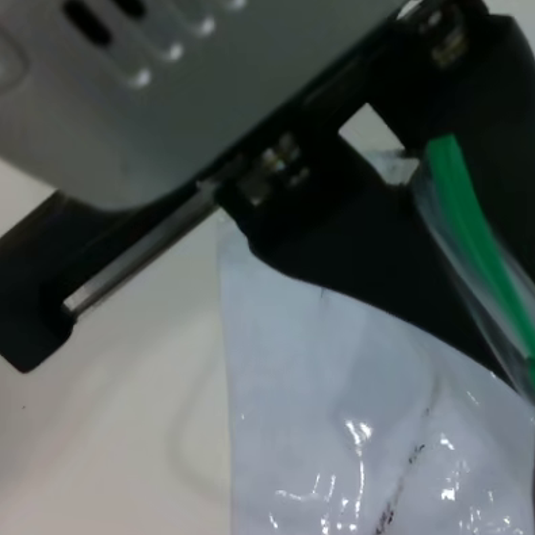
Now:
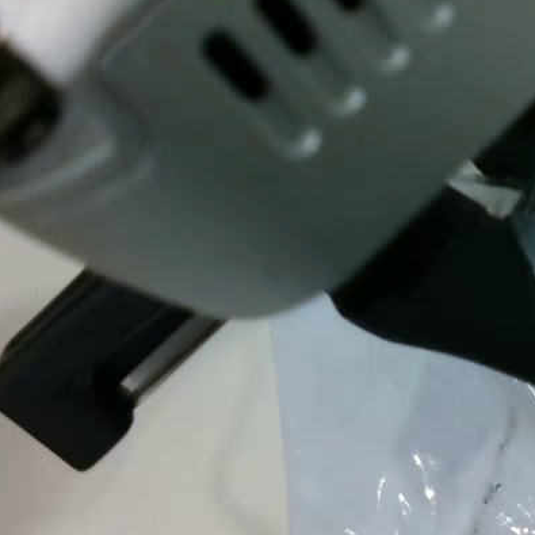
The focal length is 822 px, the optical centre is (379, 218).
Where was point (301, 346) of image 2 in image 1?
[255, 311]
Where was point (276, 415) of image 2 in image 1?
[226, 375]
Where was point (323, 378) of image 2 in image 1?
[272, 343]
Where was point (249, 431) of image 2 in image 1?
[198, 388]
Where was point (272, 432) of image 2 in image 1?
[220, 391]
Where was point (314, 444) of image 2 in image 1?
[258, 405]
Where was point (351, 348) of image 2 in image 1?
[302, 317]
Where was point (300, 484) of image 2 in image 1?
[241, 440]
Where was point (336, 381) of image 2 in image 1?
[285, 347]
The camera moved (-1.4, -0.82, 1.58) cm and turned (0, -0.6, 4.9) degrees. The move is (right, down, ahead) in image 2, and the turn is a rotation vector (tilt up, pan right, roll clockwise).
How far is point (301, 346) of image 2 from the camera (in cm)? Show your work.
Match in image 1: (255, 311)
Lens distortion: small
Corrected for the turn = (255, 311) rotated by (0, 0.6, -4.9) degrees = (272, 321)
Parallax in x = 272 - 301 = -29 px
Pixels from centre = 272 - 379 = -107 px
Depth = (focal length · move right - pixels from centre · move ahead) / parallax = (822 · (-1.4) - (-107) · 1.58) / (-29) = (-1150.8 - (-169.06)) / (-29) = -981.74 / (-29) = 33.9 cm
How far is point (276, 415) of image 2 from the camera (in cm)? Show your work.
Match in image 1: (226, 375)
Lens distortion: small
Corrected for the turn = (226, 375) rotated by (0, 0.6, -4.9) degrees = (249, 387)
Parallax in y = 387 - 415 = -28 px
Pixels from centre = 387 - 218 = 169 px
Depth = (focal length · move down - pixels from centre · move ahead) / parallax = (822 · (-0.82) - 169 · 1.58) / (-28) = (-674.04 - 267.02) / (-28) = -941.06 / (-28) = 33.6 cm
